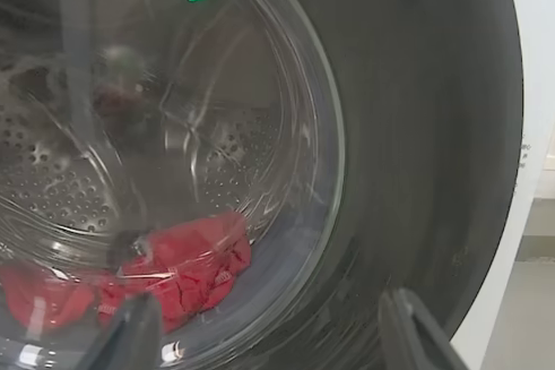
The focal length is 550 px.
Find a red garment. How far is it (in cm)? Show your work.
Pixel: (190, 266)
Edge pixels: (14, 316), (250, 258)
Size in the image = sqrt((250 - 14)^2 + (316 - 258)^2) = 243 px
True size ≈ 17.4 cm
Depth = focal length * true size / size in the image = 550 * 17.4 / 243 = 39.4 cm
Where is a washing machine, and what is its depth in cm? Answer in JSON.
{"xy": [19, 68], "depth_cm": 33.5}
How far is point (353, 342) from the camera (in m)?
0.351
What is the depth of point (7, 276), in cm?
39.9
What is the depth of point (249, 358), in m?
0.374
